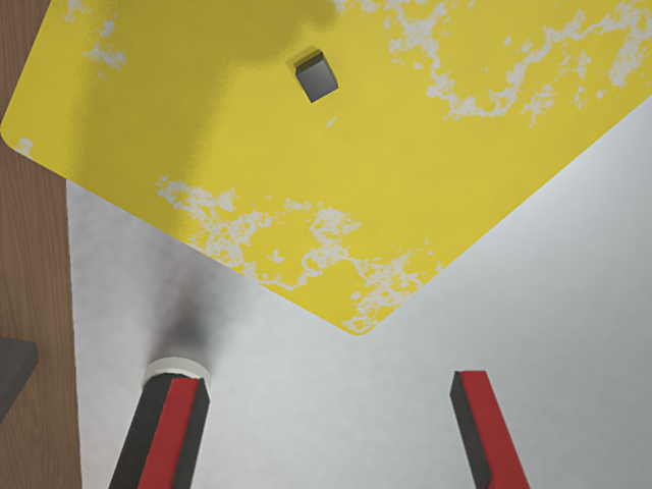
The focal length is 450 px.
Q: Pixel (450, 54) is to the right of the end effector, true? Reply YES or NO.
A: YES
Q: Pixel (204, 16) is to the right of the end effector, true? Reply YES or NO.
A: NO
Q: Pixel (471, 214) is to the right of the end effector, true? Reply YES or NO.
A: YES
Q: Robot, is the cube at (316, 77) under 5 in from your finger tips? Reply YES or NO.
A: NO
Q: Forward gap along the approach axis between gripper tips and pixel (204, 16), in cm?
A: I'd say 31.9 cm.
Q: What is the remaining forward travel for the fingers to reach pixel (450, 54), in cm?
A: Around 32.4 cm to go.
